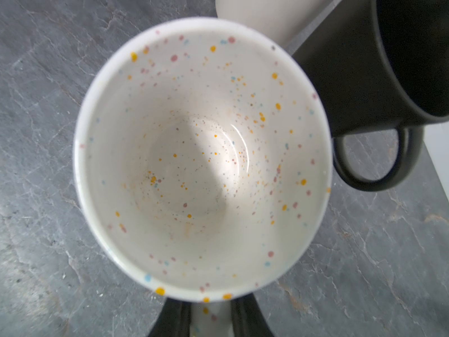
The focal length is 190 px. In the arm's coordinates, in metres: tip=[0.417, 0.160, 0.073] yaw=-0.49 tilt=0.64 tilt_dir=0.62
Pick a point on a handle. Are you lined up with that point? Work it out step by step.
Handle: at (409, 135)
Going straight down, the gripper lands at: (208, 274)
Gap right in the picture ≈ 0.110 m
Gap up in the picture ≈ 0.068 m
Picture right, in the arm's axes = (cos(yaw), sin(yaw)) = (cos(-0.49), sin(-0.49)) = (0.882, -0.471)
Picture up, in the arm's axes = (-sin(yaw), cos(yaw)) = (0.471, 0.882)
Move = gap right · picture right + gap up · picture up = 0.110 · (0.882, -0.471) + 0.068 · (0.471, 0.882) = (0.129, 0.008) m
New position = tip + move = (0.417, 0.160) + (0.129, 0.008) = (0.546, 0.168) m
Distance to move = √(0.129² + 0.008²) = 0.129 m
Lined up (within 0.02 m)? 0.129 ≥ 0.02, so no
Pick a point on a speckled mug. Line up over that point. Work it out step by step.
Speckled mug: at (203, 150)
Going straight down, the gripper lands at: (208, 274)
Gap right in the picture ≈ 0.004 m
Gap up in the picture ≈ 0.063 m
Picture right, in the arm's axes = (cos(yaw), sin(yaw)) = (cos(-0.49), sin(-0.49)) = (0.882, -0.471)
Picture up, in the arm's axes = (-sin(yaw), cos(yaw)) = (0.471, 0.882)
Move = gap right · picture right + gap up · picture up = 0.004 · (0.882, -0.471) + 0.063 · (0.471, 0.882) = (0.033, 0.054) m
New position = tip + move = (0.417, 0.160) + (0.033, 0.054) = (0.450, 0.214) m
Distance to move = √(0.033² + 0.054²) = 0.063 m
Lined up before moving (within 0.02 m)? 0.063 ≥ 0.02, so no
